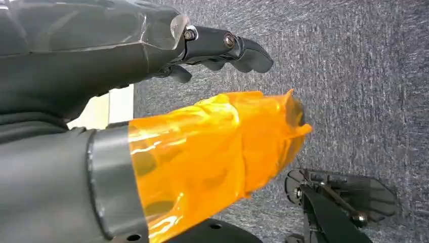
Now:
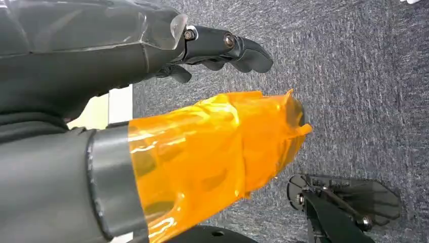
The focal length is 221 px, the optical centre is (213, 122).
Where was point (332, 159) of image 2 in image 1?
[331, 155]
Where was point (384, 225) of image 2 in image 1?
[379, 221]
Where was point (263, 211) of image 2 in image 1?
[260, 203]
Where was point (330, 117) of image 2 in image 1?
[332, 113]
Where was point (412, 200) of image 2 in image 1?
[408, 198]
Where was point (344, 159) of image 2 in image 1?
[343, 156]
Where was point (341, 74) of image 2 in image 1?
[345, 70]
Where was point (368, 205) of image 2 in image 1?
[364, 201]
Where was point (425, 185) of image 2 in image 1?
[422, 184]
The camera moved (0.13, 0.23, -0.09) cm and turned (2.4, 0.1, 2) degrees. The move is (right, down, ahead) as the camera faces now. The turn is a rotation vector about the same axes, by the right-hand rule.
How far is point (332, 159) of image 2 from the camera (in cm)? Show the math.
Same point in image 1: (331, 155)
Lens distortion: small
Without the rotation = (331, 155) rotated by (-2.4, -0.1, -2) degrees = (333, 160)
Disparity in x = 333 − 332 = 1 px, too small to triangulate
Depth by eye ≈ 50.7 cm
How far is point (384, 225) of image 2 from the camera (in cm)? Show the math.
Same point in image 1: (379, 221)
Lens distortion: small
Without the rotation = (379, 221) rotated by (-2.4, -0.1, -2) degrees = (385, 226)
Disparity in x = 385 − 384 = 1 px, too small to triangulate
Depth by eye ≈ 44.1 cm
